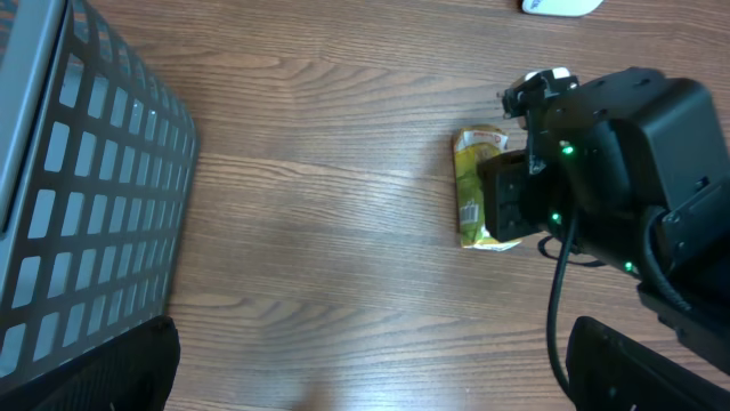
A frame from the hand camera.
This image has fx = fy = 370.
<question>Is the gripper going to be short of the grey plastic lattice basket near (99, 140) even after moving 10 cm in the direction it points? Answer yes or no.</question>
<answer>yes</answer>
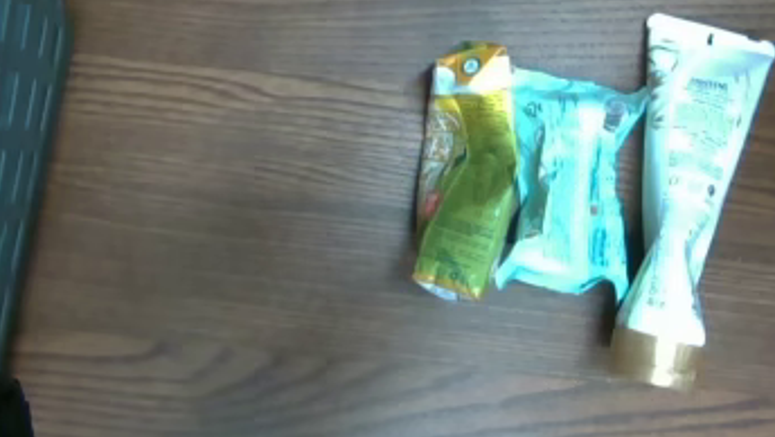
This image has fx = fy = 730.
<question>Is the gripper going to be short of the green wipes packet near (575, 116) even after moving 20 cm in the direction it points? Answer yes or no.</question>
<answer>yes</answer>
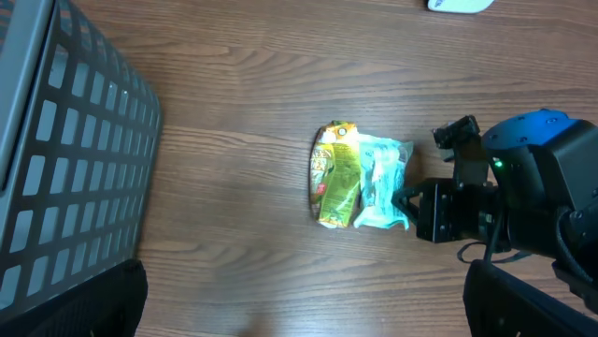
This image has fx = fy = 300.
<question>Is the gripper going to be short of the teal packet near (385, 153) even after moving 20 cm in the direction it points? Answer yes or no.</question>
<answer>yes</answer>
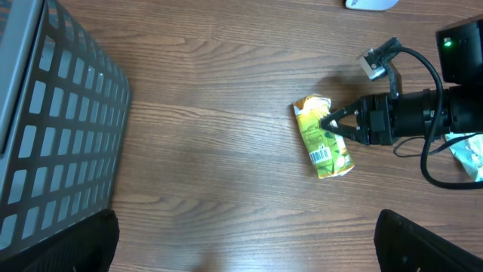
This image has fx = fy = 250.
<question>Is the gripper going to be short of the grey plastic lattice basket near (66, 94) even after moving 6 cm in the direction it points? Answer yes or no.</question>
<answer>yes</answer>
